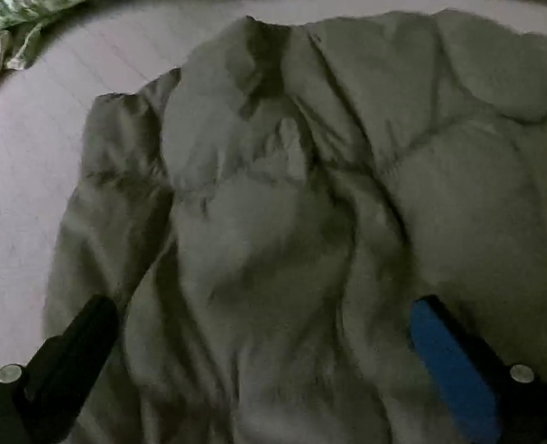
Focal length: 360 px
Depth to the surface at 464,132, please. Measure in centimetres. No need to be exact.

13

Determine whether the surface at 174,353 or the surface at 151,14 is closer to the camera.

surface at 174,353

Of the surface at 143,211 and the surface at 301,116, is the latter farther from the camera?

no

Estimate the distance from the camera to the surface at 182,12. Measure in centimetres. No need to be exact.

39

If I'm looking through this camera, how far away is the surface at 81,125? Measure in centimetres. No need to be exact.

31

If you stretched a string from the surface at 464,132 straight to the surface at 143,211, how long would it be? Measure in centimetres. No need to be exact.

15

